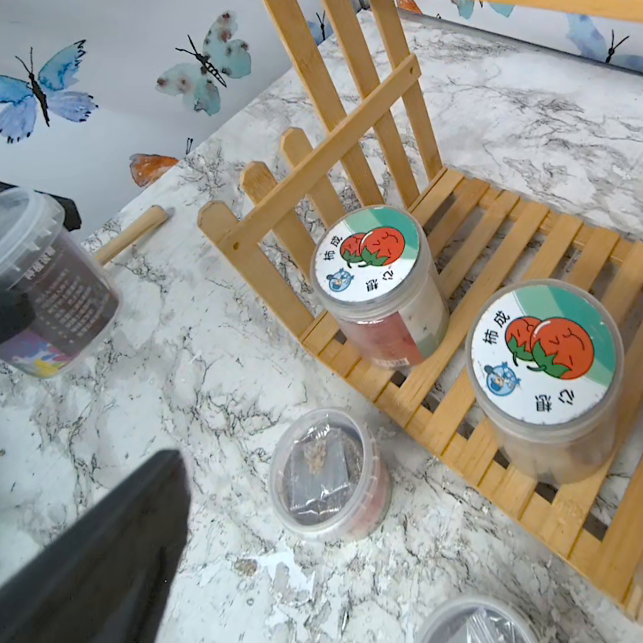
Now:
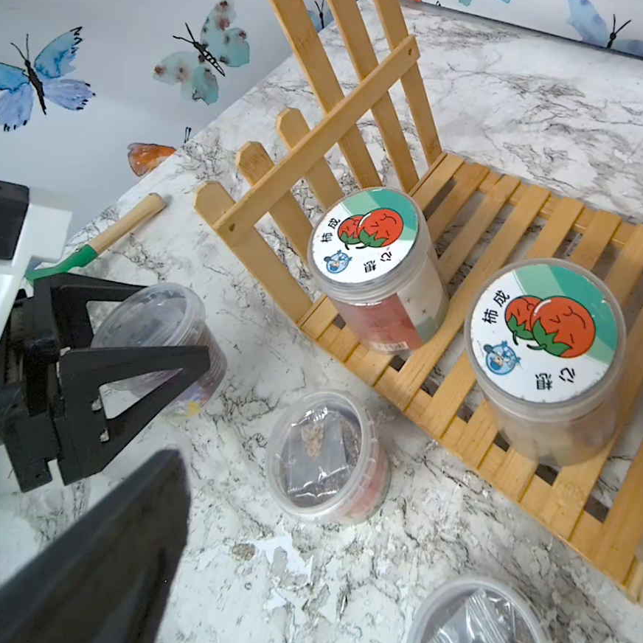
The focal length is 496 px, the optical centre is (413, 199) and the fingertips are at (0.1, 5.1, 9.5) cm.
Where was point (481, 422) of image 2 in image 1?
[482, 439]
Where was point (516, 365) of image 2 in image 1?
[516, 386]
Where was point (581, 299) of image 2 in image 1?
[580, 321]
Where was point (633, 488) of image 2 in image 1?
[632, 506]
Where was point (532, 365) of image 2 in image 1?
[532, 386]
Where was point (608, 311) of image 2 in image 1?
[607, 333]
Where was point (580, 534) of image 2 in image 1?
[579, 552]
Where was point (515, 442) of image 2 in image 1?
[515, 460]
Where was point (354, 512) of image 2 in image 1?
[355, 529]
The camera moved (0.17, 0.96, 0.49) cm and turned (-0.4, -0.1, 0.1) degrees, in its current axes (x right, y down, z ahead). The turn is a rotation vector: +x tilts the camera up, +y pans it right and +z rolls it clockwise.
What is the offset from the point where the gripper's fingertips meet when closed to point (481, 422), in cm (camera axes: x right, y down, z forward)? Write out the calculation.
Same point in image 1: (482, 439)
Lens distortion: small, but non-square pixels can throw off triangulation
Depth by eye ≈ 32.6 cm
Right of the camera ≈ 4.5 cm
Down from the camera ≈ 13.7 cm
From the fingertips = (right, down, depth) - fingertips = (4.5, 13.7, 32.6) - (0.1, 5.1, 9.5) = (4.4, 8.6, 23.1) cm
Is that point where the fingertips would close? no
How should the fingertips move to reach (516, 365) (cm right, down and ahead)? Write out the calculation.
Same point in image 1: (516, 386)
Lens distortion: small, but non-square pixels can throw off triangulation
Depth by eye ≈ 25.4 cm
Right of the camera ≈ 5.3 cm
Down from the camera ≈ 7.9 cm
From the fingertips = (right, down, depth) - fingertips = (5.3, 7.9, 25.4) - (0.1, 5.1, 9.5) = (5.2, 2.8, 15.9) cm
Is that point where the fingertips would close? no
